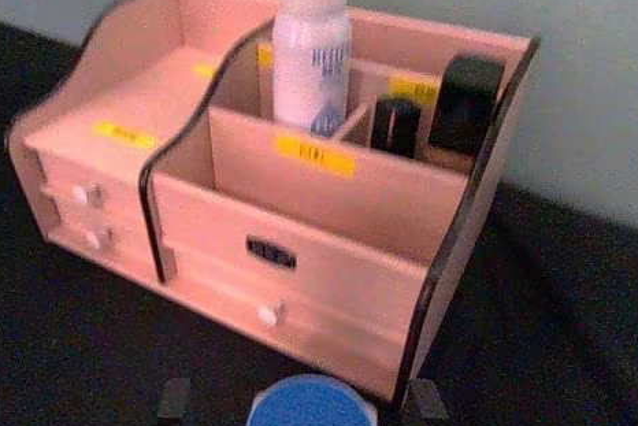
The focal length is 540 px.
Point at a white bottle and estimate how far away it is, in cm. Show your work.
Position in the image: (312, 26)
Endpoints: (273, 39), (349, 39)
Size in the image = 349 - 273 = 76 px
Actual size ≈ 4.1 cm
Distance from the camera = focal length · actual size / size in the image = 540 · 4.1 / 76 = 29.1 cm
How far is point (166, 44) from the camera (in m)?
0.439
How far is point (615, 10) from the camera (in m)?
0.344
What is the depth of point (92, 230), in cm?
38.0
